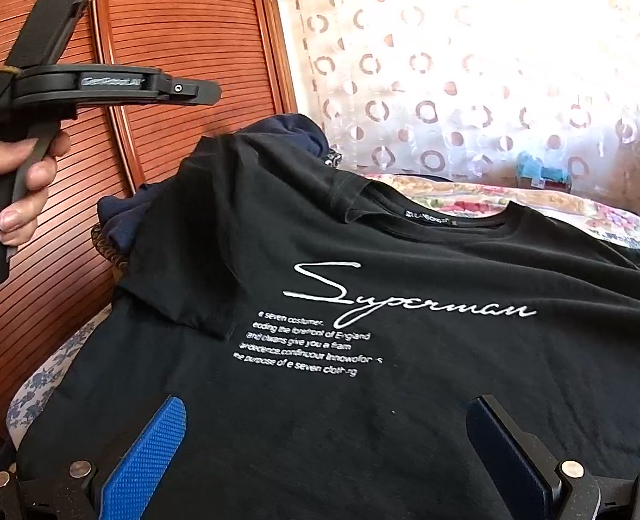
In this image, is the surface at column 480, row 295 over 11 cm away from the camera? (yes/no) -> yes
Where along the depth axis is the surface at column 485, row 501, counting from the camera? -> Around 11.7 cm.
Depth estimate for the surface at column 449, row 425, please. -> I'd estimate 16.4 cm.
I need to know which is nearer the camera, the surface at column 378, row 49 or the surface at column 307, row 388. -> That's the surface at column 307, row 388.
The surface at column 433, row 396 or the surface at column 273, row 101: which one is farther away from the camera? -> The surface at column 273, row 101.
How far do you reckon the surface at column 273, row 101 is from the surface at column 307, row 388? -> Roughly 127.7 cm in a straight line.
